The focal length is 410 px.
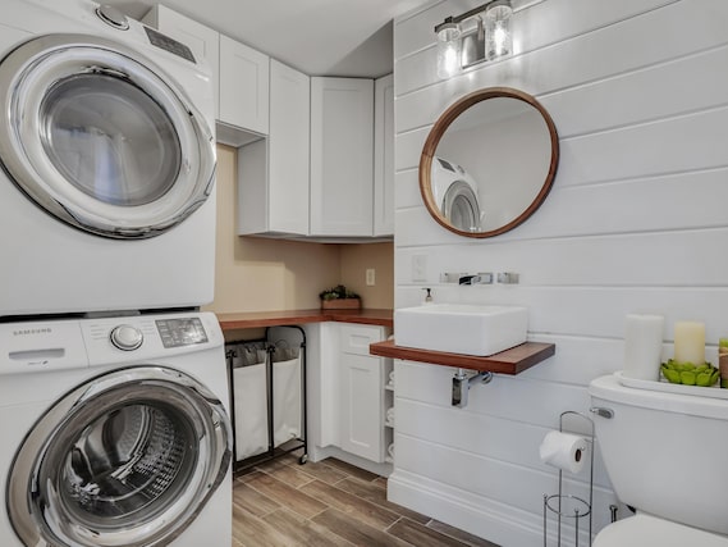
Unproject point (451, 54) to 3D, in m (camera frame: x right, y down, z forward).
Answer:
(0.39, -0.97, 1.83)

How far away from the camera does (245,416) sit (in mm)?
2283

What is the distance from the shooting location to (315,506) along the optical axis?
6.60ft

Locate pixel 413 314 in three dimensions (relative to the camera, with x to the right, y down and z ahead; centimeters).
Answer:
(19, 15, 155)

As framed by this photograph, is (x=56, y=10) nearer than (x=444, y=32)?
Yes

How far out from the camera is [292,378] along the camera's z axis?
8.14 ft

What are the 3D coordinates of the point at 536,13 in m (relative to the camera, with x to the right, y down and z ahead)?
(0.68, -1.03, 1.62)

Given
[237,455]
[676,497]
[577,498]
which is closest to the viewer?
[676,497]

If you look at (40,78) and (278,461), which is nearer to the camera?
(40,78)

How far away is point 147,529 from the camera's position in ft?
4.25

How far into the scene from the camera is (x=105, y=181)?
135cm

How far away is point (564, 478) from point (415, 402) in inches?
27.5

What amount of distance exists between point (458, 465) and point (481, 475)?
11cm

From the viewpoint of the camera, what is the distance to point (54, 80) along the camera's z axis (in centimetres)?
123

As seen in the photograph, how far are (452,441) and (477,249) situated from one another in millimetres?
870

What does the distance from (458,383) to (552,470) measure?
502mm

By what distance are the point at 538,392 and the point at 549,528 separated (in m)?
0.52

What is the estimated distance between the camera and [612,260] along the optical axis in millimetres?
1449

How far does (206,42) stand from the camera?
2.11 m

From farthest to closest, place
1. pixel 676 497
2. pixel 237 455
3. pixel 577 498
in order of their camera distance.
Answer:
1. pixel 237 455
2. pixel 577 498
3. pixel 676 497

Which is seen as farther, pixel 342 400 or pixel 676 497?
pixel 342 400

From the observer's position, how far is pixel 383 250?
2921mm

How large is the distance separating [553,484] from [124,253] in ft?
5.73
